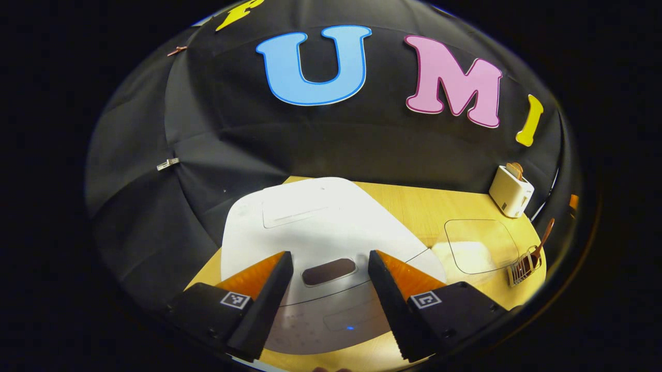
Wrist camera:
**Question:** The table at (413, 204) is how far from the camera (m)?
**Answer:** Depth: 0.554 m.

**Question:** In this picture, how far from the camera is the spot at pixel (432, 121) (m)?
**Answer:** I'd estimate 0.378 m.

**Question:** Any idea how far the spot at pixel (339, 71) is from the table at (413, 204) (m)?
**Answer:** They're about 0.551 m apart.

